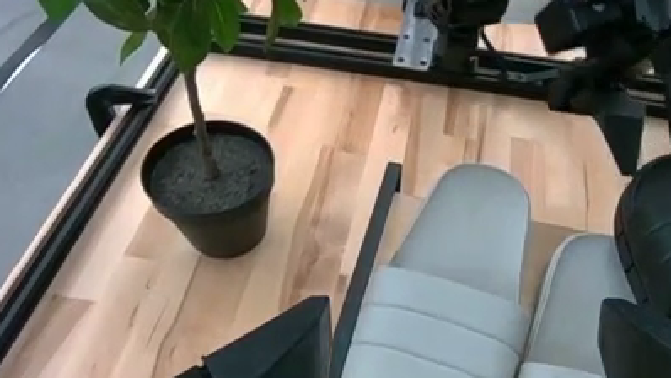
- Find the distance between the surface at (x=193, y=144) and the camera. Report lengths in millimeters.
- 570 mm.
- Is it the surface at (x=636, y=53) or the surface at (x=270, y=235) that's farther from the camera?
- The surface at (x=270, y=235).
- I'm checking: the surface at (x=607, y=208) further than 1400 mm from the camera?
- No.
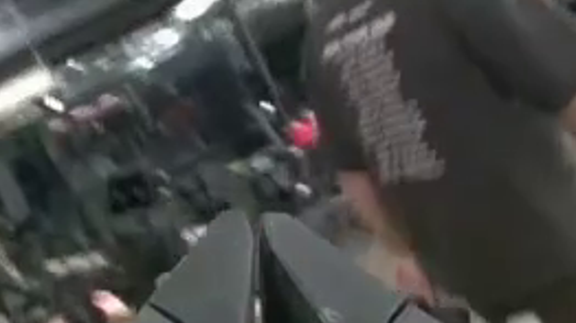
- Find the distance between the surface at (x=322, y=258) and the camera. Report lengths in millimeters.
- 89 mm.
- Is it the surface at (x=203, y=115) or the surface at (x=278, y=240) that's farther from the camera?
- The surface at (x=203, y=115).
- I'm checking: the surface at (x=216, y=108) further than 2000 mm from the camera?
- Yes.
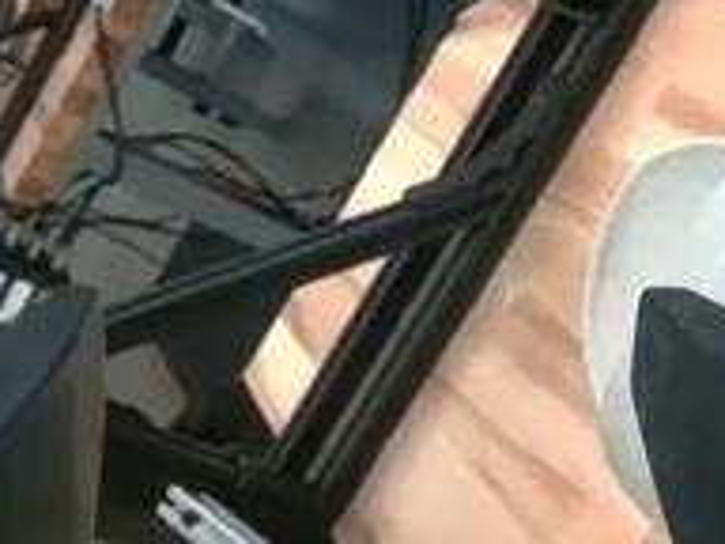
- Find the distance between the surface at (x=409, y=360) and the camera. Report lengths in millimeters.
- 725 mm.
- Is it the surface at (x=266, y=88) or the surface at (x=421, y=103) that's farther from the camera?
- The surface at (x=266, y=88).
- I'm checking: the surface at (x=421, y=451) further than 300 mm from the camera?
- Yes.
